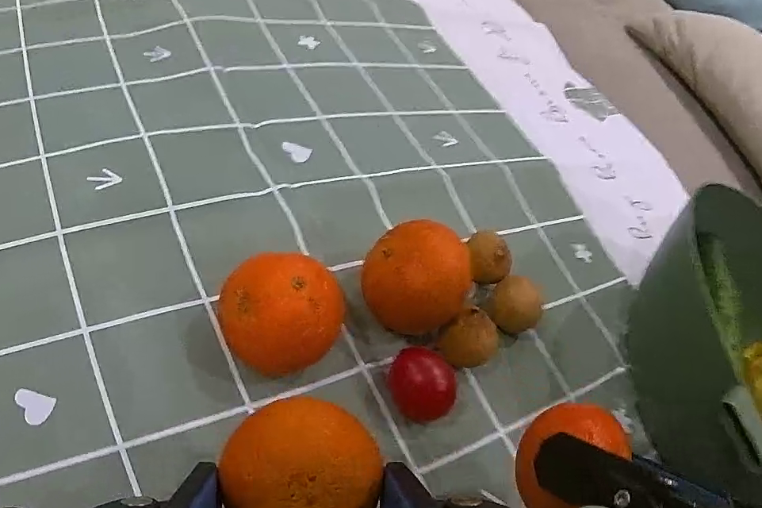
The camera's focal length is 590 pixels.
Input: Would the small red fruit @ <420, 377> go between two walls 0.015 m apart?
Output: no
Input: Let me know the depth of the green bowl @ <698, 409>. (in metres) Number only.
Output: 0.211
